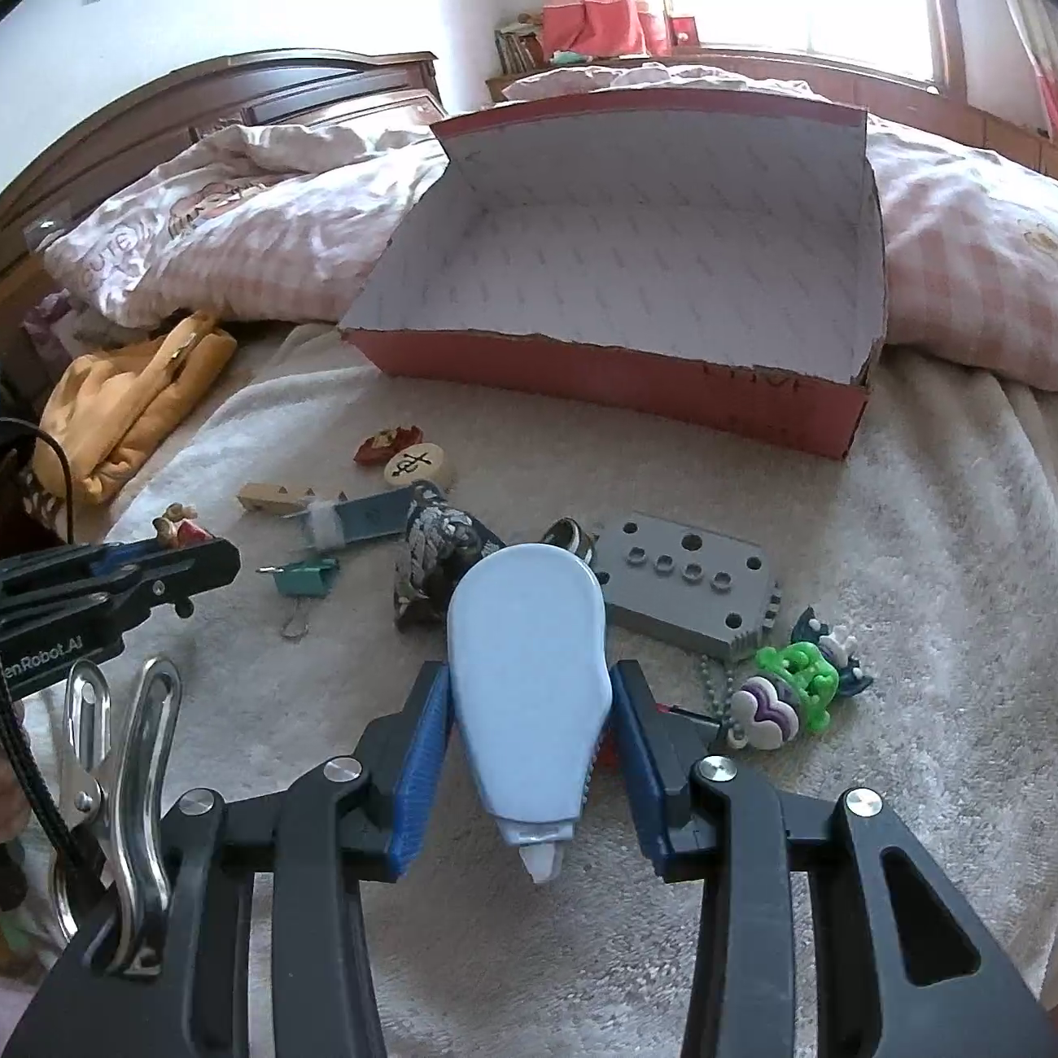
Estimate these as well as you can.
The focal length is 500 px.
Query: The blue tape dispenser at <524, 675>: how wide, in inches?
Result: ~1.4 inches.
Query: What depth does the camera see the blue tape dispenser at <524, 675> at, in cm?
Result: ~11.2 centimeters.
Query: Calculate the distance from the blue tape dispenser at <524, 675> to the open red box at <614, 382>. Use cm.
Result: ~14.5 centimeters.
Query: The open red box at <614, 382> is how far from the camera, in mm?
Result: ~209 millimeters.
